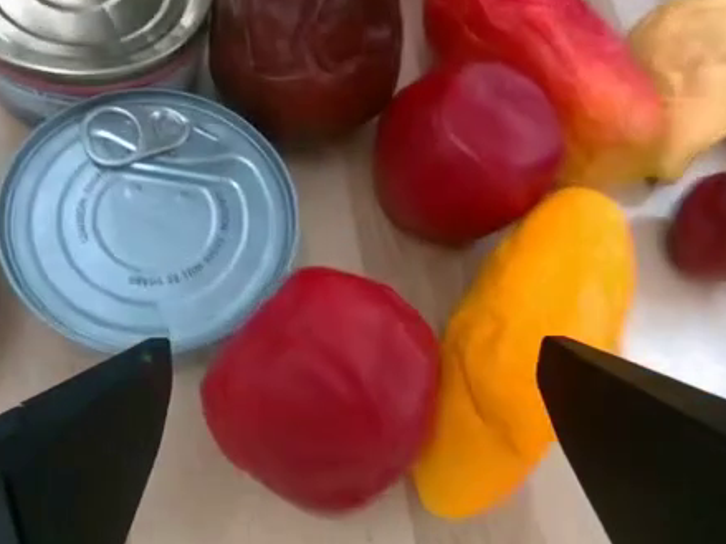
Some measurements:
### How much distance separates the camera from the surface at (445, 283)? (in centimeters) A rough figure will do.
21 cm

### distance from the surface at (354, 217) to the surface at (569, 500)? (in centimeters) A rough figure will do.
13 cm

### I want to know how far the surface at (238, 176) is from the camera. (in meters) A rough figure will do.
0.17 m

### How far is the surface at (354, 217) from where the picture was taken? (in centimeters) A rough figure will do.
21 cm

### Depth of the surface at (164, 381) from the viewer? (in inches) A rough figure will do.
4 in

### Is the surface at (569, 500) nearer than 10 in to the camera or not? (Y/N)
Y

